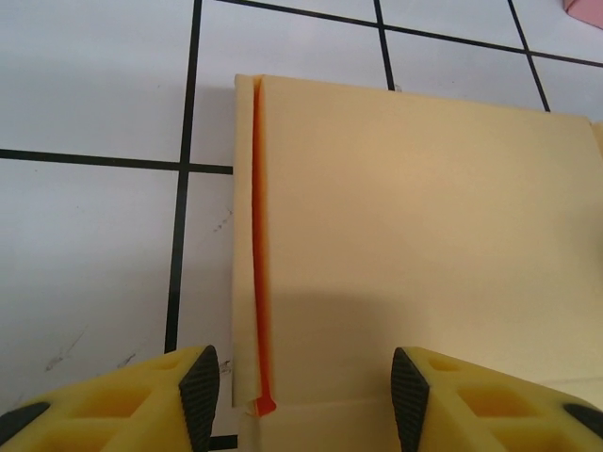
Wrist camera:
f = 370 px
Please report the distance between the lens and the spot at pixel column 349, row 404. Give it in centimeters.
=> I'd say 9.8 cm.
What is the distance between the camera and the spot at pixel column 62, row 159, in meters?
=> About 0.141 m from the camera.
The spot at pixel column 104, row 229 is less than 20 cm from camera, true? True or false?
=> true
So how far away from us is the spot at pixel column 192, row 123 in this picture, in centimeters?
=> 15.9 cm, roughly.
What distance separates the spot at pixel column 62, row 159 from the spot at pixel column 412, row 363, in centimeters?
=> I get 14.1 cm.
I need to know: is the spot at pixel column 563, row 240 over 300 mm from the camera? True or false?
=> false
